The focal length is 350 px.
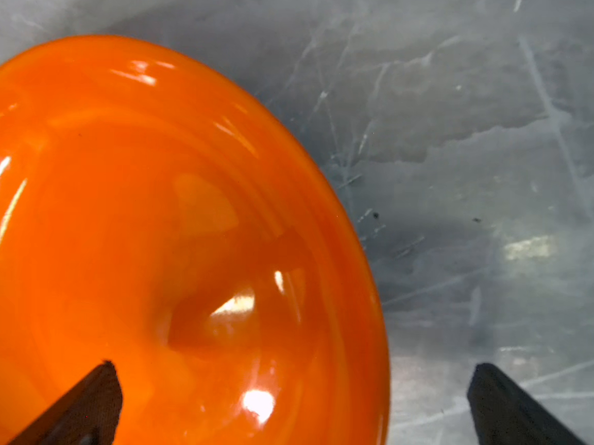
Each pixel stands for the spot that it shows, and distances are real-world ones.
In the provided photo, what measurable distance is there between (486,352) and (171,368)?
103 millimetres

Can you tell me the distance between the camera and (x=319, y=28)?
0.097m

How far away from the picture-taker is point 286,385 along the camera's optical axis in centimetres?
11.4

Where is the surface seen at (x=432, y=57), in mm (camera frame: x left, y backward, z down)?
(-38, -93, -44)

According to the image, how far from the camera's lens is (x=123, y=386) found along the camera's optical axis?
131 mm

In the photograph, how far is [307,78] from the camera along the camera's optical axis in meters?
0.101

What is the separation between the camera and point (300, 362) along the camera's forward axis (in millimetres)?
109

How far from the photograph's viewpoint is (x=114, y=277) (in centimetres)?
12.4

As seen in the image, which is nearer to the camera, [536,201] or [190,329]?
[536,201]

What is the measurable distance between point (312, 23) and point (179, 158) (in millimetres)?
55

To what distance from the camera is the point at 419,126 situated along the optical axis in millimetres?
98

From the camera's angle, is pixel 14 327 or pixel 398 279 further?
pixel 14 327

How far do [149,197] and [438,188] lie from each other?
0.090 m

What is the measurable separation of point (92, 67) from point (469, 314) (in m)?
0.127

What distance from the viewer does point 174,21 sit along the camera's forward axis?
4.17 inches

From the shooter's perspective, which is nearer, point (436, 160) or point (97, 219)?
point (436, 160)

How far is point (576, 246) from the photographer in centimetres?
9.7

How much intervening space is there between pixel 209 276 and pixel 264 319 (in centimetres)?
2.2

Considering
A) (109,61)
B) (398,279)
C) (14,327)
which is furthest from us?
(14,327)

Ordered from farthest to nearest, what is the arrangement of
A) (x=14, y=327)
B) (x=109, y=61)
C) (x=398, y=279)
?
(x=14, y=327) > (x=398, y=279) > (x=109, y=61)

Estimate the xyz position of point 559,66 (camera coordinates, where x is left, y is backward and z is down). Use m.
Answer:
(-0.069, -0.087, -0.039)

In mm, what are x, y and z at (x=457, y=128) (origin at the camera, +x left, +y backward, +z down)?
(-46, -96, -25)

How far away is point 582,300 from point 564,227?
0.021m
